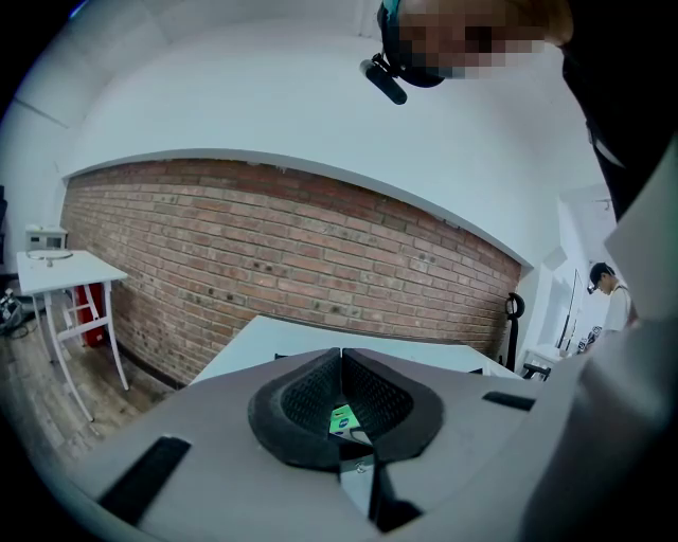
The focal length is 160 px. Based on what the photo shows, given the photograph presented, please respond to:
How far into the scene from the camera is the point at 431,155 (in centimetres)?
58.8

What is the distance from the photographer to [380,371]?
0.236ft

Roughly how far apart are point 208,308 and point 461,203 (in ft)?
4.349

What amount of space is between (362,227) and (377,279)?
256mm

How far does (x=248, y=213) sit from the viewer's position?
633mm

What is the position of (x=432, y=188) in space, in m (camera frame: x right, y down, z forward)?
(0.415, -0.361, 0.604)

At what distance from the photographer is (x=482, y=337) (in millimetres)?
893

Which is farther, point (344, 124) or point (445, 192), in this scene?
point (445, 192)

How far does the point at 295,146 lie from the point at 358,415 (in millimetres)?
734

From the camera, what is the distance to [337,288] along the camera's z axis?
28.12 inches

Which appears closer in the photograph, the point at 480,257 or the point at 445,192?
the point at 445,192

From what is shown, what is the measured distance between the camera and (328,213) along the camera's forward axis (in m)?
0.683

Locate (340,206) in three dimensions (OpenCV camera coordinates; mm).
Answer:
(7, -285, 688)

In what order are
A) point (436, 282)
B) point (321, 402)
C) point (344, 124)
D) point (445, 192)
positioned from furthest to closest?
point (436, 282) → point (445, 192) → point (344, 124) → point (321, 402)

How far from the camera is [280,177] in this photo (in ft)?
2.095

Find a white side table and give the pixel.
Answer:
(65, 273)

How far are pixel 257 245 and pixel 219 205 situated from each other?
275mm

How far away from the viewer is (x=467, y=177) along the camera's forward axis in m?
0.627
